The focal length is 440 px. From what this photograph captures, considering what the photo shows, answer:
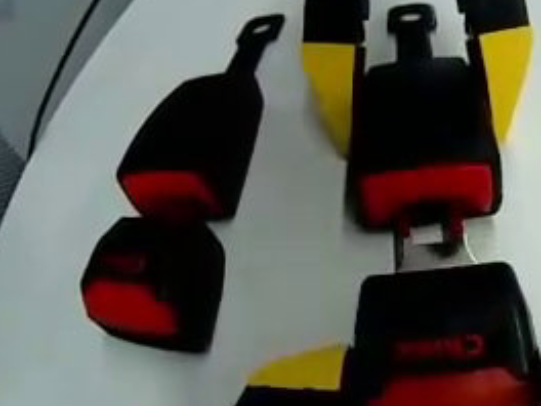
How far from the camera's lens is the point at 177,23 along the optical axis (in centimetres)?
32.6

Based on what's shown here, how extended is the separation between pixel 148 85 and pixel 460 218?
22.4 cm

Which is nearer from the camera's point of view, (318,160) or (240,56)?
(318,160)

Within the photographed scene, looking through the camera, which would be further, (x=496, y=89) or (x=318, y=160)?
(x=318, y=160)

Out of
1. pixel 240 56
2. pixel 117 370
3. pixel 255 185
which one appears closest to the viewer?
pixel 117 370

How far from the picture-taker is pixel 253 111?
197 millimetres

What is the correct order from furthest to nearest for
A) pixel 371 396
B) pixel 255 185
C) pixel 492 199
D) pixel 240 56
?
pixel 240 56, pixel 255 185, pixel 492 199, pixel 371 396

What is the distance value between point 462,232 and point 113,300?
124 mm

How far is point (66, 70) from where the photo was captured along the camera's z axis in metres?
0.394

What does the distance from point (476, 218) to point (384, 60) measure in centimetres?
11.1

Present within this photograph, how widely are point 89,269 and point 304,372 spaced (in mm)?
95

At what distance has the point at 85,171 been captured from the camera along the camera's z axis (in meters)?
0.249

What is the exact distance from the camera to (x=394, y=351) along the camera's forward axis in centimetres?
10.4

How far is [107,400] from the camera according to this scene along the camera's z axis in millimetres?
157

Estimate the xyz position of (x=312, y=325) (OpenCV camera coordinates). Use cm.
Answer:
(1.3, 4.2, 14.6)

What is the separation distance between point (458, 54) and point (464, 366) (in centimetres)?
16.5

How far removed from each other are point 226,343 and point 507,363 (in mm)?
98

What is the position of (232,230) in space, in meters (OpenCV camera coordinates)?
(-0.016, 0.011, 0.182)

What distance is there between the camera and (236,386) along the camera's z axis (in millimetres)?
143

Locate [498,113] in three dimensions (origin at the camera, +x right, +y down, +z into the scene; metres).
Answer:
(0.086, -0.034, 0.146)

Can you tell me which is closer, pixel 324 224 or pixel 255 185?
pixel 324 224

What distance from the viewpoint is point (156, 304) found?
140 mm

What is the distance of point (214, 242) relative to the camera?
0.163m
